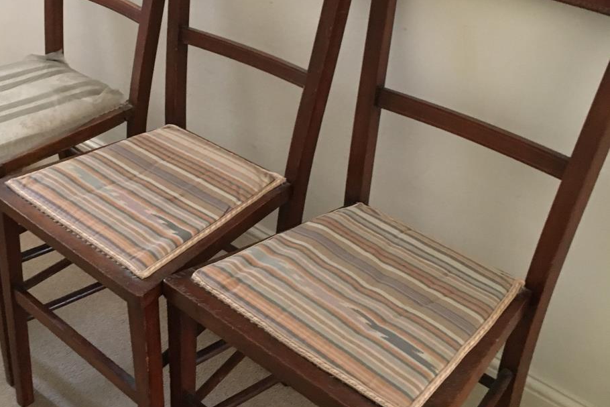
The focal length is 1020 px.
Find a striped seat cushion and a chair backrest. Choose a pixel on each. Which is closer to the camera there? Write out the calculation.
Striped seat cushion: pixel (366, 301), depth ≈ 135.8 cm
Chair backrest: pixel (326, 29), depth ≈ 151.9 cm
Compare the depths: 135.8 < 151.9
Closer: striped seat cushion
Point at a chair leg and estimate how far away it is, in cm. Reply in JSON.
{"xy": [151, 406], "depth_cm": 148.8}
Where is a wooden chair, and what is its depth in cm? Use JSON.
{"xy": [167, 178], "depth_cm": 160.9}
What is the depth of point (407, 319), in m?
1.33
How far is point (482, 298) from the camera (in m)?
1.39
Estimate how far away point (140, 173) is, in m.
1.62
